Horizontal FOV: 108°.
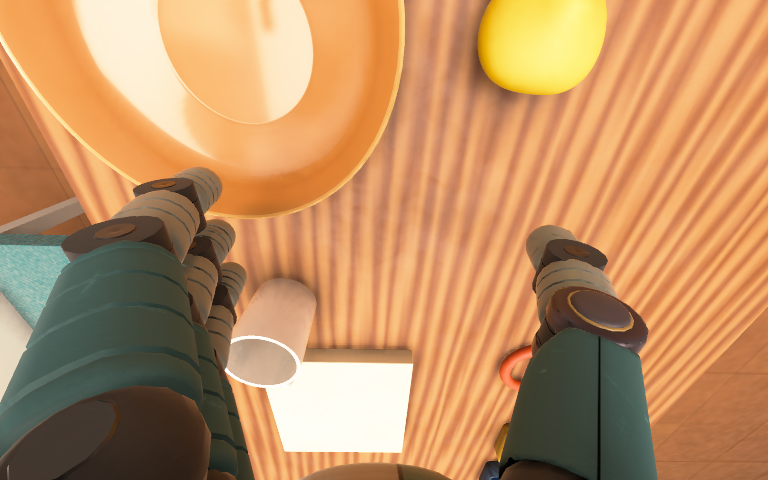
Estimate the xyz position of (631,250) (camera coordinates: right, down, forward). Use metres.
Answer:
(0.294, 0.012, 0.335)

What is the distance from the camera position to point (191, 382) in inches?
2.49

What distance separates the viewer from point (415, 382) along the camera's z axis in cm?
46.2

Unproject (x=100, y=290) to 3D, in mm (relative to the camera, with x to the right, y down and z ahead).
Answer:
(-72, 13, 72)

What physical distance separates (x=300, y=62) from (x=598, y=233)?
0.355 metres

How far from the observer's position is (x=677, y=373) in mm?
453

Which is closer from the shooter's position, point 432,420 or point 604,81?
point 604,81

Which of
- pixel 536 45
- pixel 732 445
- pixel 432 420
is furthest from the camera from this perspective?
pixel 732 445

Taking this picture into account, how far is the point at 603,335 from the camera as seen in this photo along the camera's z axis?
0.353 feet

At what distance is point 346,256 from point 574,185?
0.259 meters

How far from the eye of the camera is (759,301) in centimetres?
37.6

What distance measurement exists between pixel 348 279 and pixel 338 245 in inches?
2.00

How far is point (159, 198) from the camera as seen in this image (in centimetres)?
12.8

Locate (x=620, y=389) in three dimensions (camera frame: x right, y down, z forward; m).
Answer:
(0.074, 0.047, 0.088)

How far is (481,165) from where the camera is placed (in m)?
0.283

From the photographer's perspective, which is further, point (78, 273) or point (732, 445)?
point (732, 445)

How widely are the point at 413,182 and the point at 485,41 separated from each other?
12.9 cm

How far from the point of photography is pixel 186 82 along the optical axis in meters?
0.239

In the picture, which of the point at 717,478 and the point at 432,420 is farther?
the point at 717,478

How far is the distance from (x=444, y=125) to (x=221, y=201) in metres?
0.213

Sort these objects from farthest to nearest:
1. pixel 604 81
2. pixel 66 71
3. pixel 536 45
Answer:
pixel 604 81
pixel 66 71
pixel 536 45

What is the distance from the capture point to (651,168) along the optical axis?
0.935ft

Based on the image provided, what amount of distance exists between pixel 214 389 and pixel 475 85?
27.7 cm
